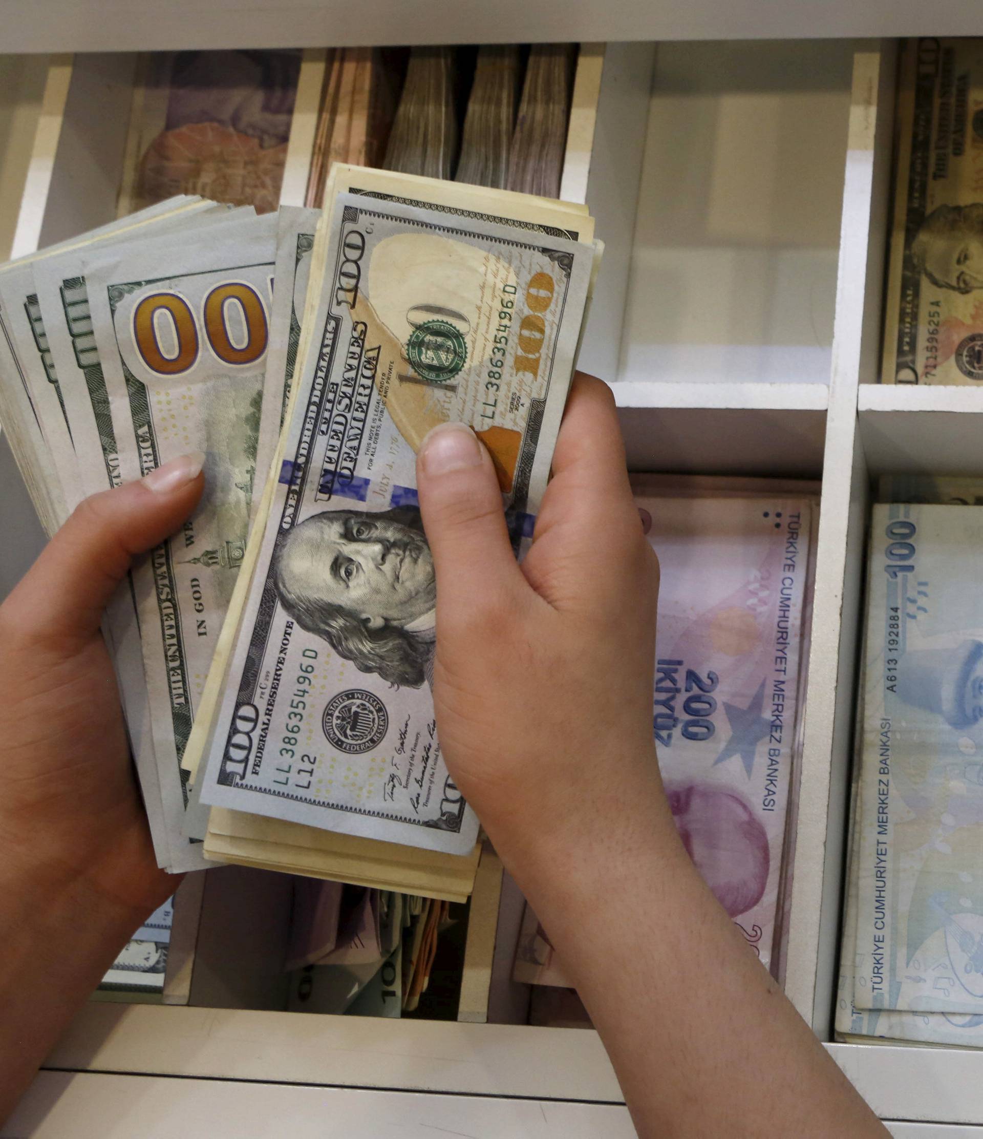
Query: Estimate depth: the bundle of banknotes at [723, 689]. Answer in millimetres.
Result: 493 mm
Query: How distant is the bundle of banknotes at [723, 689] from the spot at [301, 654] in millimetres?
Result: 141 mm
Query: Camera distance of the spot at [673, 878] in millimetres?
Result: 391 mm
Query: Depth estimate for the spot at [301, 654], please. Answer in millimetres.
Result: 427 mm
